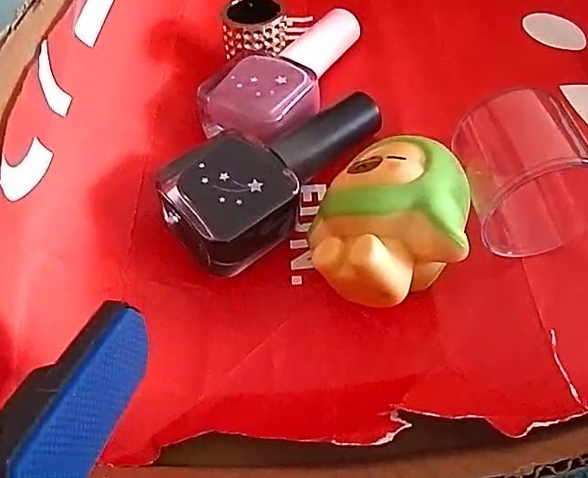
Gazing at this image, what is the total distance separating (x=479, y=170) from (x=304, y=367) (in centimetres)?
7.3

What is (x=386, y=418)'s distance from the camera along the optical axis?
4.85 inches

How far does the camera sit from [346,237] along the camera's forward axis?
13.8 centimetres

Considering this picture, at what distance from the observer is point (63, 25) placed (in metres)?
0.171

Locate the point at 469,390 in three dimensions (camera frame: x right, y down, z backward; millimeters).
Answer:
(42, 39, -132)

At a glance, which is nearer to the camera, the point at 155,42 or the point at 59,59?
the point at 59,59

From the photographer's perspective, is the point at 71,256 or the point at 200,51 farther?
the point at 200,51

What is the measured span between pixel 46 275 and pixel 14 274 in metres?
0.010

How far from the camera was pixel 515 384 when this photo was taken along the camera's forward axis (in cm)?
13.5

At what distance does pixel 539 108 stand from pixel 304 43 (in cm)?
9.5

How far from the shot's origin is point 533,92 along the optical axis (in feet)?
0.494

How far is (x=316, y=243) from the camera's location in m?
0.146

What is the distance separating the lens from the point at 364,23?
237 mm

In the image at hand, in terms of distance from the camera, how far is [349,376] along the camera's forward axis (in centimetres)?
14.5

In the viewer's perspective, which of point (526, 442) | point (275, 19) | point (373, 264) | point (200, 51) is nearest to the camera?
point (526, 442)

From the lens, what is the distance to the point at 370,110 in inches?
7.14

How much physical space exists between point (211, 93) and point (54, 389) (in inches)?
4.93

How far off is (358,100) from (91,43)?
0.100m

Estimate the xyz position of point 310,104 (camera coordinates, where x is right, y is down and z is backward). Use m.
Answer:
(0.005, -0.045, -0.186)

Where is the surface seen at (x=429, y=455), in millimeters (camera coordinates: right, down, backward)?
(26, 44, -105)

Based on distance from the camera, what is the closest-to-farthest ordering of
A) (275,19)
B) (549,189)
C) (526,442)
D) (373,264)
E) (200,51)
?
(526,442) → (373,264) → (549,189) → (275,19) → (200,51)

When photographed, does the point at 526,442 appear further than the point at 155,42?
No

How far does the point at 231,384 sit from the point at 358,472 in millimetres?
53
